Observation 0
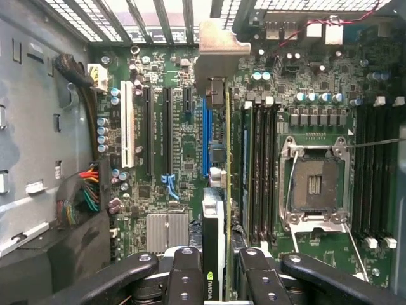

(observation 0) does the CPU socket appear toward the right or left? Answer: right
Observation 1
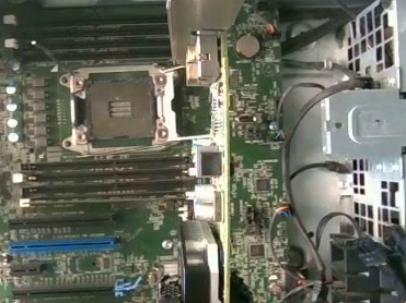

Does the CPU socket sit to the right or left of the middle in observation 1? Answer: left
